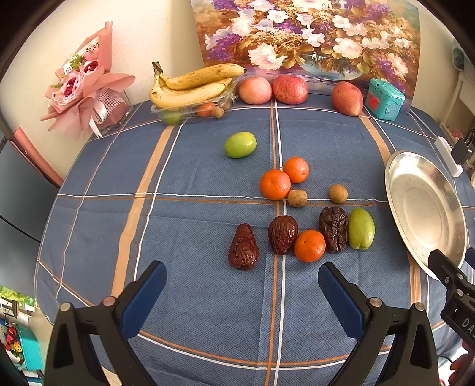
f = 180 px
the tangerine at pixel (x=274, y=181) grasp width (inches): 1.5
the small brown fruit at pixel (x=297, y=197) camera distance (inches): 8.7
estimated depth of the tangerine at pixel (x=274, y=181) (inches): 8.7
